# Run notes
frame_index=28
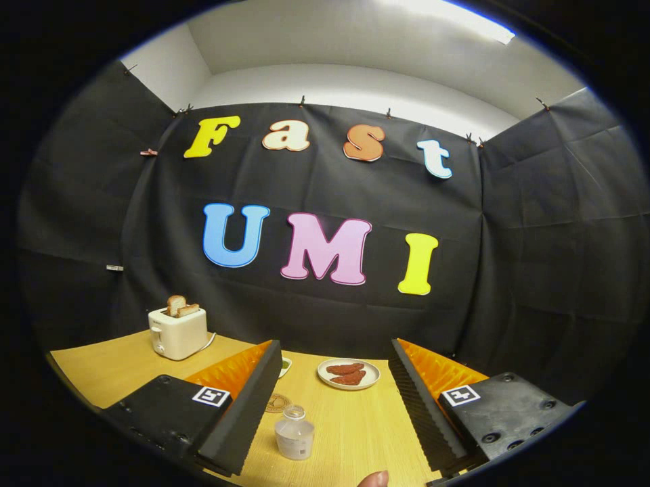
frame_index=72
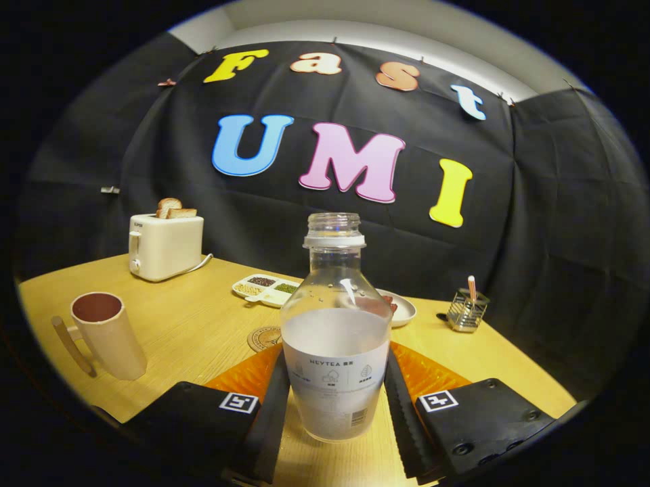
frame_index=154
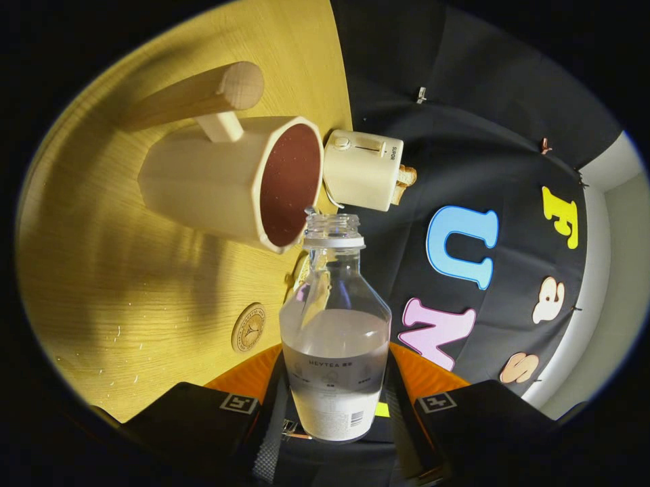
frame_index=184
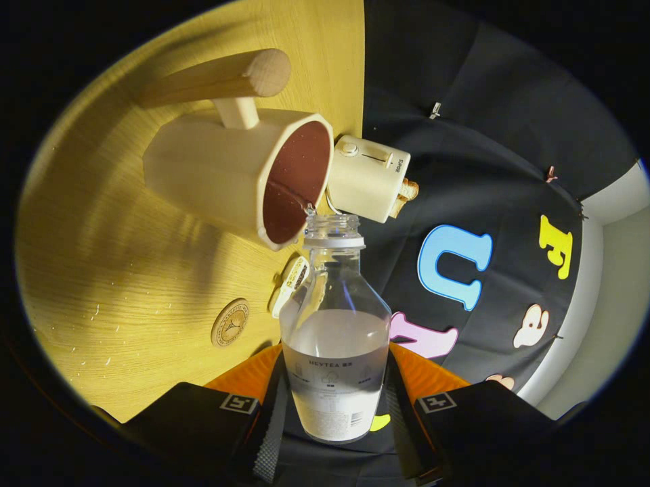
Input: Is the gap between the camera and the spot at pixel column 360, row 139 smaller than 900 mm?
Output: Yes
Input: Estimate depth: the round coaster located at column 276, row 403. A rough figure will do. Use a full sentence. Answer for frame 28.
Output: The camera is 377 mm from the round coaster located at column 276, row 403.
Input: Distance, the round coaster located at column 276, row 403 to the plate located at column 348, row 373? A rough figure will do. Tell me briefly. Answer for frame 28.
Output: About 276 mm apart.
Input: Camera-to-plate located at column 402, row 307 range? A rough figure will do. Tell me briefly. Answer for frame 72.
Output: It's 499 mm away.
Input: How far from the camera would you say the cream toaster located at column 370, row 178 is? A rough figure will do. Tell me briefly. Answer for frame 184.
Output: Roughly 407 mm from the viewpoint.
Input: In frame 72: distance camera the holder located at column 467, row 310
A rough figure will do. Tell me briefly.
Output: It's about 417 mm away.
